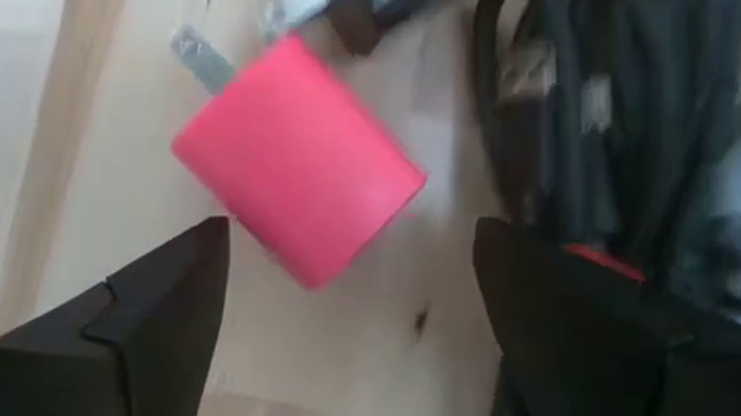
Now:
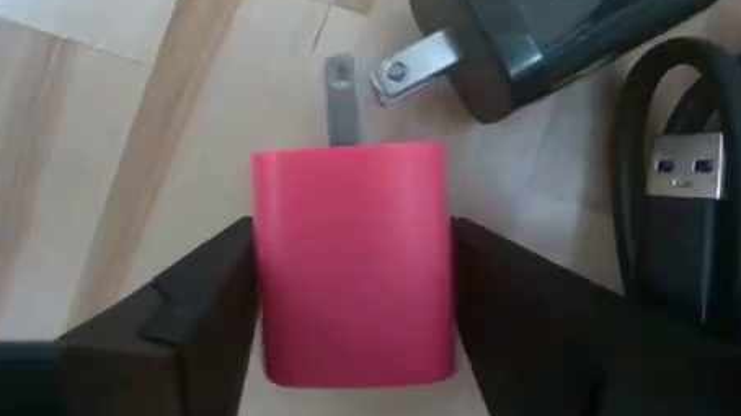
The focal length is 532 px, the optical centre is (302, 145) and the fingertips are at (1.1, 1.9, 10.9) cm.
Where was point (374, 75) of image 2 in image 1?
[260, 17]
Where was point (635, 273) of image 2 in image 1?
[498, 161]
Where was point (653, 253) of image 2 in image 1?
[509, 145]
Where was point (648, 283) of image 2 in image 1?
[508, 171]
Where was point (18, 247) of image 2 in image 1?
out of view
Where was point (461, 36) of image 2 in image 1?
out of view
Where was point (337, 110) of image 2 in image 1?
[233, 63]
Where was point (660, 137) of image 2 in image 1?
[506, 54]
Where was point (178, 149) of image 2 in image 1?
[90, 116]
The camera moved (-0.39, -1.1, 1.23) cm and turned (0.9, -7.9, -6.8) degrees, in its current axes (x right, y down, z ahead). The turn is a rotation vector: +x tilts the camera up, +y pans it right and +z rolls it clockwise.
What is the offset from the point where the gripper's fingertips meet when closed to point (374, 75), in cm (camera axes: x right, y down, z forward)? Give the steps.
Same point in image 1: (260, 17)
Lens distortion: small
Corrected for the turn = (260, 17) rotated by (-0.9, 7.9, 6.8) degrees = (348, 26)
Shift in y = 26 - 75 = -49 px
Pixels from centre = 26 - 145 = -119 px
Depth = (focal length * move down - pixels from centre * move ahead) / shift = (532 * (-1.1) - (-119) * 1.23) / (-49) = (-585.2 - (-146.37)) / (-49) = -438.83 / (-49) = 9.0 cm
Right of the camera = (x - centre x) * depth / focal length = (374 - 302) * 9.0 / 532 = 1.2 cm
Down from the camera = (y - centre y) * depth / focal length = (75 - 145) * 9.0 / 532 = -1.2 cm
From the fingertips = (right, down, depth) - fingertips = (1.2, -1.2, 9.0) - (1.1, 1.9, 10.9) = (0.1, -3.1, -1.9) cm
Between the fingers? no
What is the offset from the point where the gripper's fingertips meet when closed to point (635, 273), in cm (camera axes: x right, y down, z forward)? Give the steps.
Same point in image 1: (498, 161)
Lens distortion: small
Corrected for the turn = (498, 161) rotated by (-0.9, 7.9, 6.8) degrees = (582, 200)
Shift in y = 200 - 273 = -73 px
Pixels from centre = 200 - 145 = 55 px
Depth = (focal length * move down - pixels from centre * move ahead) / shift = (532 * (-1.1) - 55 * 1.23) / (-73) = (-585.2 - 67.65) / (-73) = -652.85 / (-73) = 8.9 cm
Right of the camera = (x - centre x) * depth / focal length = (635 - 302) * 8.9 / 532 = 5.6 cm
Down from the camera = (y - centre y) * depth / focal length = (273 - 145) * 8.9 / 532 = 2.1 cm
From the fingertips = (right, down, depth) - fingertips = (5.6, 2.1, 8.9) - (1.1, 1.9, 10.9) = (4.5, 0.2, -2.0) cm
Between the fingers? maybe
